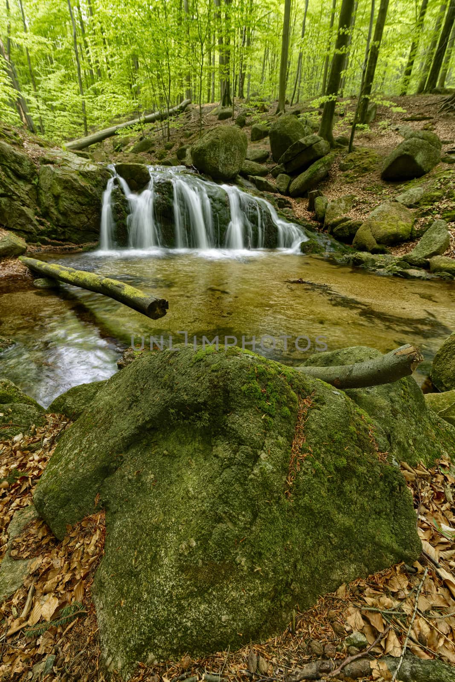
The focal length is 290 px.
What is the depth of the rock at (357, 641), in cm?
135.4
